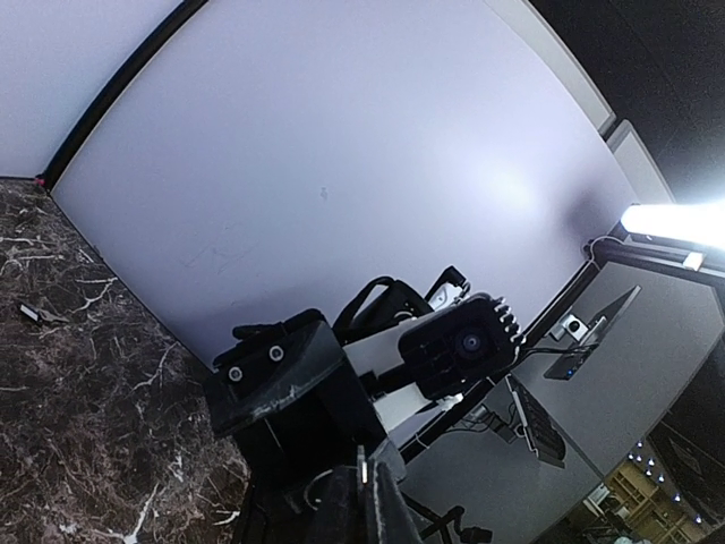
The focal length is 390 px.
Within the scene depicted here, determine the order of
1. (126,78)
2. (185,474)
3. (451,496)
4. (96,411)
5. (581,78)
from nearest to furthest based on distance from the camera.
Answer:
(96,411)
(185,474)
(126,78)
(581,78)
(451,496)

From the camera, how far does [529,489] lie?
107.0 centimetres

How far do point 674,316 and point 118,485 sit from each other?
152.7 cm

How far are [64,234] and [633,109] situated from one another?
315.9cm

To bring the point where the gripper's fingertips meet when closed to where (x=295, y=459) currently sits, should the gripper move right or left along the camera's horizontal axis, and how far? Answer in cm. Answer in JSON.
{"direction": "left", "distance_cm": 3.0}

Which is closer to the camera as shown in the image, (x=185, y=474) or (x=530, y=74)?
(x=185, y=474)

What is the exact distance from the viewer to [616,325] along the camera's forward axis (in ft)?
3.29

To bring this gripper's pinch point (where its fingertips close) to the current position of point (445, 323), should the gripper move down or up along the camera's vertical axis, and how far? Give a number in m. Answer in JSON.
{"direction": "up", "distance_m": 0.032}

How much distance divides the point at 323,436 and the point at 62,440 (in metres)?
0.36

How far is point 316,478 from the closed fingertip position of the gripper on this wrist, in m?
0.08

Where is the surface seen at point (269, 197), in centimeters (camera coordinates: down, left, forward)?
(-14.5, 16.1, 72.5)

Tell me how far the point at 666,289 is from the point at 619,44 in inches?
85.28

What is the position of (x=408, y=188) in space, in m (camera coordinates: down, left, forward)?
(-0.162, -0.105, 0.728)

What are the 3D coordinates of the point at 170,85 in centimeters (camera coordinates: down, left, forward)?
(-39.0, 38.0, 68.3)

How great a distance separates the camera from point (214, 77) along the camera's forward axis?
0.68 m

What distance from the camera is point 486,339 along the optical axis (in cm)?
16.4

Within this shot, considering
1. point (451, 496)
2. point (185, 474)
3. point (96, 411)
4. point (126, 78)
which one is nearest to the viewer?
point (96, 411)

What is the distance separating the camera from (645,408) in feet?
3.49

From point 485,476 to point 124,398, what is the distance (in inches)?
40.71

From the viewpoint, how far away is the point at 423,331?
17.5cm

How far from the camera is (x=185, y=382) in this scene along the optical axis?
600 mm

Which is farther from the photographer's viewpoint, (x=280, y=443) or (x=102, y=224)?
(x=102, y=224)

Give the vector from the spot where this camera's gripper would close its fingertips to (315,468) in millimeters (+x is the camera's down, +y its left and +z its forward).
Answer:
(36, 20, 71)

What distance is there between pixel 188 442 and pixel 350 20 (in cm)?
80.7

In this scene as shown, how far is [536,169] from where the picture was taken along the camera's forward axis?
0.72 meters

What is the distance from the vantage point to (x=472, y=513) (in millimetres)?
1065

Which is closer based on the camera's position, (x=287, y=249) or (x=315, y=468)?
(x=315, y=468)
